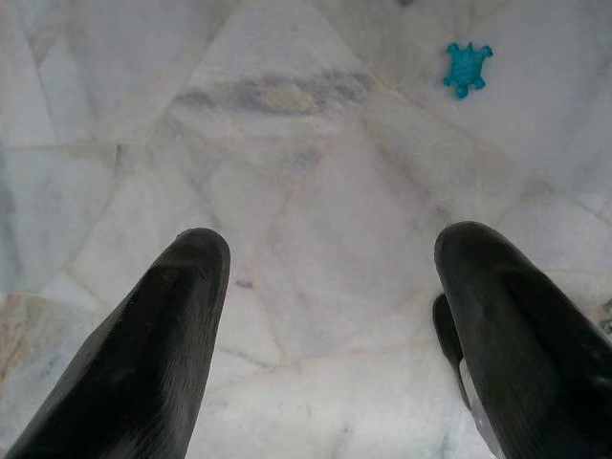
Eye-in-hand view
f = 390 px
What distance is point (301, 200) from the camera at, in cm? about 68.3 centimetres
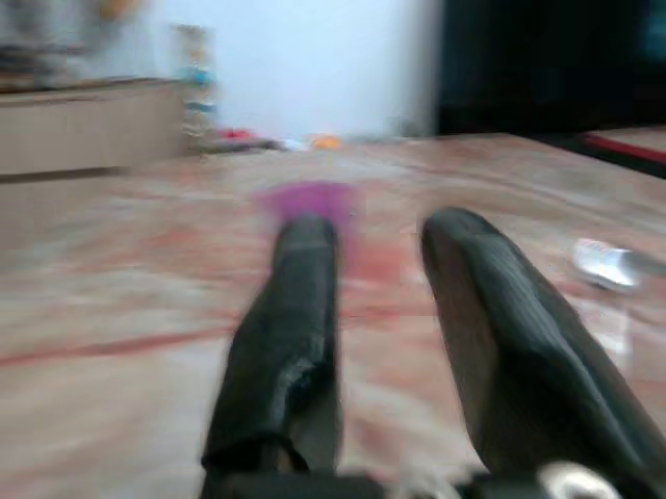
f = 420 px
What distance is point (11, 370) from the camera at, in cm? about 29.0 centimetres
